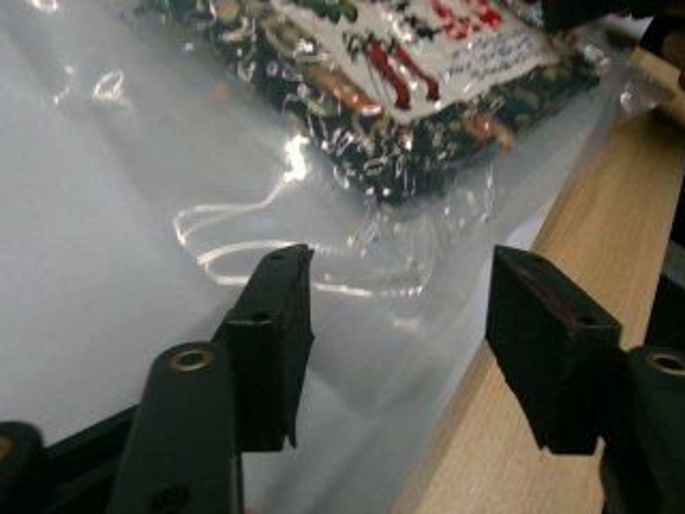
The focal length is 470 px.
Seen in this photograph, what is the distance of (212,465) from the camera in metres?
0.047

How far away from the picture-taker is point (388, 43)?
0.592ft

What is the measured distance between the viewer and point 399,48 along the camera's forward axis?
0.593 feet

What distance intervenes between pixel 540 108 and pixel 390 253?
4.13 inches

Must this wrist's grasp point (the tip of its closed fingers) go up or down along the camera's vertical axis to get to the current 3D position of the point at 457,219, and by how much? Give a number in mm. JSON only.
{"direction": "up", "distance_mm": 20}

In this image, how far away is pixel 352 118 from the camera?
153 millimetres

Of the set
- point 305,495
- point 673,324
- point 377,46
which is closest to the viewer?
point 305,495

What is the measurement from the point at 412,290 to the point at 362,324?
0.020m

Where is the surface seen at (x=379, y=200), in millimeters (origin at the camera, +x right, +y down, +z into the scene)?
(12, -18, 144)

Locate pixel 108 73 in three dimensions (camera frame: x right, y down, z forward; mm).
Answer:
(-76, -60, 153)

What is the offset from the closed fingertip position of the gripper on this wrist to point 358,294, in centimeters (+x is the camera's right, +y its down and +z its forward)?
(-0.8, 0.3, 1.5)

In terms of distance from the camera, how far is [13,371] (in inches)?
3.78

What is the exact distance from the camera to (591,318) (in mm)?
70

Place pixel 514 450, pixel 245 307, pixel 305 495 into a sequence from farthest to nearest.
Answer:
pixel 514 450
pixel 305 495
pixel 245 307

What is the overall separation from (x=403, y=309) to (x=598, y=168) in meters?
0.142

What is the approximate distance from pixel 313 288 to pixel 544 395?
0.219ft

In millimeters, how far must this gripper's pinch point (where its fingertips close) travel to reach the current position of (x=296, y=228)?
37

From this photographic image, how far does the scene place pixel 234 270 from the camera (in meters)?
0.122

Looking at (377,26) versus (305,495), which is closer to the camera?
(305,495)

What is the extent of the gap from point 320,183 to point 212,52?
0.062 metres

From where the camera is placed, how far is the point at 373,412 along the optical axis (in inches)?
4.33

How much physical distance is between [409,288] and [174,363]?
0.082m

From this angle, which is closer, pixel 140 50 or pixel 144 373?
pixel 144 373

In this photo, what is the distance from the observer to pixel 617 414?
0.216ft

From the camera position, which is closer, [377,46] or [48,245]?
[48,245]

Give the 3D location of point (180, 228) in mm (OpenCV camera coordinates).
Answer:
(-43, -8, 126)

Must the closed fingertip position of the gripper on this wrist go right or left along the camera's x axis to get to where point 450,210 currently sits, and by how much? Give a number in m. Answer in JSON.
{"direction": "right", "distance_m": 0.023}
